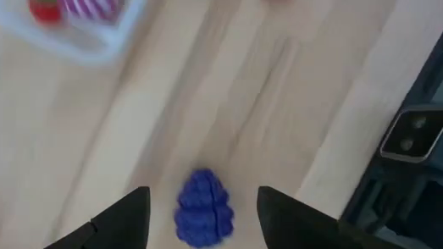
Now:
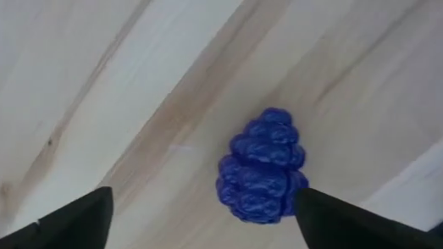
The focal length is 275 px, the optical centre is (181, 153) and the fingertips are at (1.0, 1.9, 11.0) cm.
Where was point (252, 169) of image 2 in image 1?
[193, 213]
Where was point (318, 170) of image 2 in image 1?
[242, 200]
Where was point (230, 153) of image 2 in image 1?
[179, 206]
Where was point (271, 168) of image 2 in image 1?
[204, 210]
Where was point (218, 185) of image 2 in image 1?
[176, 230]
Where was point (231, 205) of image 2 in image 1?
[185, 239]
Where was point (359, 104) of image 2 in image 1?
[254, 151]
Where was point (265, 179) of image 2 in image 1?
[202, 217]
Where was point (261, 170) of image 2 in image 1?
[198, 213]
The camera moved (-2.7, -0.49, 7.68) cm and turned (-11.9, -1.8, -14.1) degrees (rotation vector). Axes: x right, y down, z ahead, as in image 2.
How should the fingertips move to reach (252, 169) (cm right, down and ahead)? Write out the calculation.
In image 1: (193, 213)
Lens distortion: small
Without the rotation = (193, 213) rotated by (11.9, 1.8, 14.1) degrees = (193, 158)
Disparity in x = 193 - 252 = -59 px
Pixels from centre = 193 - 181 = 12 px
Depth = (focal length * move right - pixels from centre * move ahead) / disparity = (275 * (-2.7) - 12 * 7.68) / (-59) = (-742.5 - 92.16) / (-59) = -834.66 / (-59) = 14.1 cm
Right of the camera = (x - centre x) * depth / focal length = (252 - 181) * 14.1 / 275 = 3.6 cm
Down from the camera = (y - centre y) * depth / focal length = (169 - 153) * 14.1 / 275 = 0.8 cm
Offset = (right, down, depth) - fingertips = (3.6, 0.8, 14.1) - (1.0, 1.9, 11.0) = (2.6, -1.1, 3.1) cm
Is that point where the fingertips would close? no
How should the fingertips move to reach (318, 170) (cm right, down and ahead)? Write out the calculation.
In image 1: (242, 200)
Lens distortion: small
Without the rotation = (242, 200) rotated by (11.9, 1.8, 14.1) degrees = (244, 157)
Disparity in x = 244 - 318 = -74 px
Pixels from centre = 244 - 181 = 63 px
Depth = (focal length * move right - pixels from centre * move ahead) / disparity = (275 * (-2.7) - 63 * 7.68) / (-74) = (-742.5 - 483.84) / (-74) = -1226.34 / (-74) = 16.6 cm
Right of the camera = (x - centre x) * depth / focal length = (318 - 181) * 16.6 / 275 = 8.3 cm
Down from the camera = (y - centre y) * depth / focal length = (170 - 153) * 16.6 / 275 = 1.0 cm
Offset = (right, down, depth) - fingertips = (8.3, 1.0, 16.6) - (1.0, 1.9, 11.0) = (7.3, -0.9, 5.6) cm
Is that point where the fingertips would close? no
